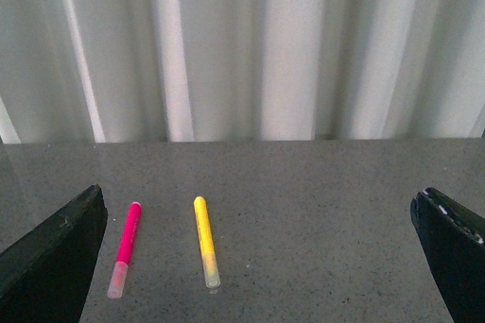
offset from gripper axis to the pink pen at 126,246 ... 12.3 centimeters left, 28.9 centimeters down
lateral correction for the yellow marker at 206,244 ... left
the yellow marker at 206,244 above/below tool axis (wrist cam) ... 28.7 centimeters down
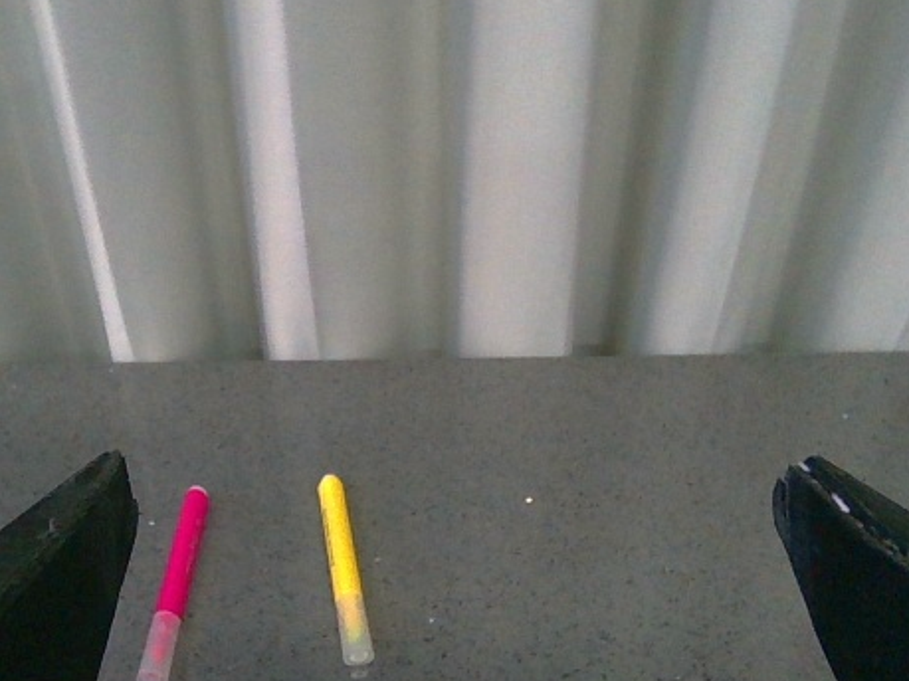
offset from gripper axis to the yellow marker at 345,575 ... 2.8 centimeters left, 28.7 centimeters down
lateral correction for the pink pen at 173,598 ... left
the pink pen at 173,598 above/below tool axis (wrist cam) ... 28.9 centimeters down
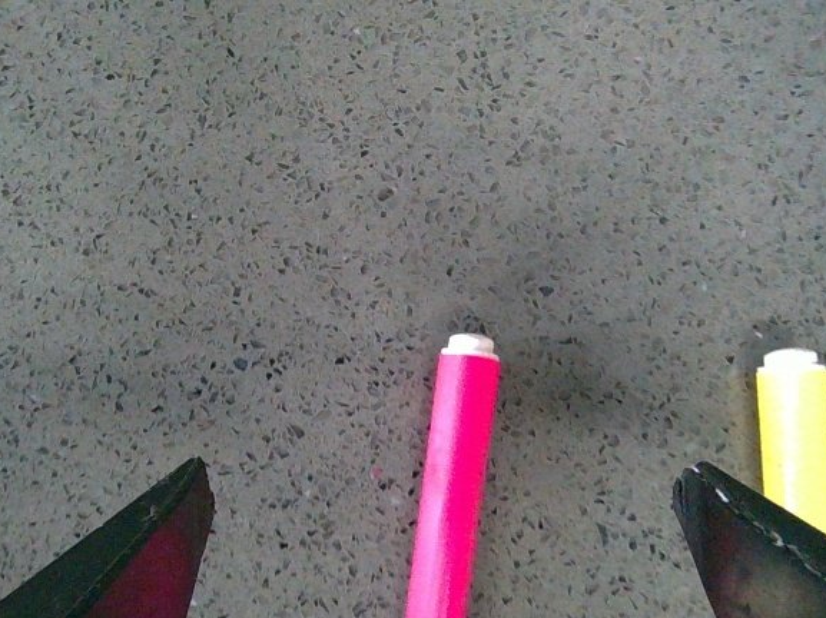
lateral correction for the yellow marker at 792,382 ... right
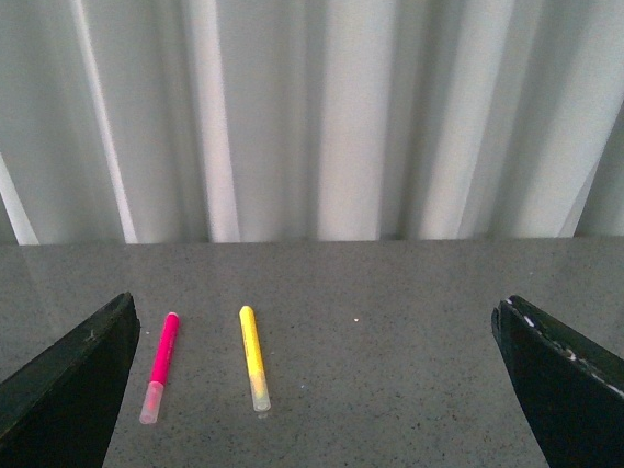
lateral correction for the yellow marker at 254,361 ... left
